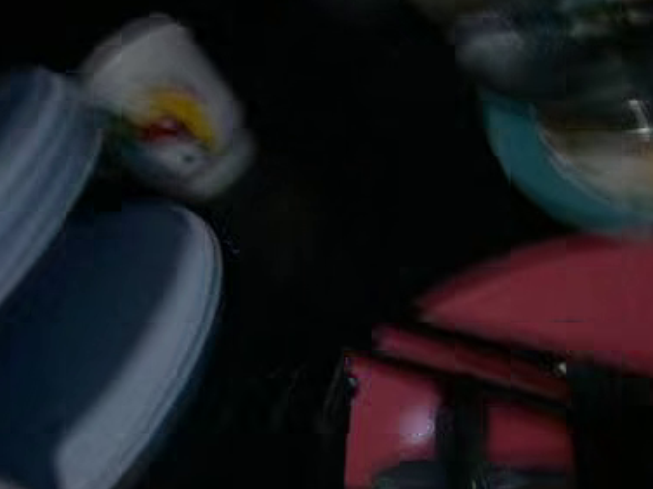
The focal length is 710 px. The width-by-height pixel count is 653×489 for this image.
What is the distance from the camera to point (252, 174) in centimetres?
42.8

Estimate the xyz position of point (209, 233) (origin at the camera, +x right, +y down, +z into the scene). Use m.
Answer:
(-0.059, -0.005, 0.370)

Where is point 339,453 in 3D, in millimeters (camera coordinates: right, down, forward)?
(2, 27, 92)

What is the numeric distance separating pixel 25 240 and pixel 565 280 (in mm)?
175

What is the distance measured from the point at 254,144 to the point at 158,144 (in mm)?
67

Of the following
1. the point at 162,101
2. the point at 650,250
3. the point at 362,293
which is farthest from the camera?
the point at 162,101

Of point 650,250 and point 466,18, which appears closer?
point 650,250

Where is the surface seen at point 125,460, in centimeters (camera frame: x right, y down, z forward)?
(-7.6, 8.2, 27.5)

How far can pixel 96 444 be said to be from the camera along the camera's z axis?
0.288m

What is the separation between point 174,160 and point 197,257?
0.070 m

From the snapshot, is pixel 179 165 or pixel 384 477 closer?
pixel 384 477

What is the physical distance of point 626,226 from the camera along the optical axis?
21.2 cm

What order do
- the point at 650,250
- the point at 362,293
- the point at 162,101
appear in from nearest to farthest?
the point at 650,250 < the point at 362,293 < the point at 162,101

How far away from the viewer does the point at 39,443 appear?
11.86 inches

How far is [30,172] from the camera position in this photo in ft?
0.832

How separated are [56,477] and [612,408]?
0.249 meters

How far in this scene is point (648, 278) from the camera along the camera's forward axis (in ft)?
0.639

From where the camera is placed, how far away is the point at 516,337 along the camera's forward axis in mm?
206

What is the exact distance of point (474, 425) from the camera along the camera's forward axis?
0.640 feet

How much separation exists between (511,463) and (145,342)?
190 mm

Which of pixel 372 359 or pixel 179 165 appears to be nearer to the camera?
pixel 372 359

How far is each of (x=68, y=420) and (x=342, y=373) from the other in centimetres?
24.1

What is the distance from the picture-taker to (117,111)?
1.247ft
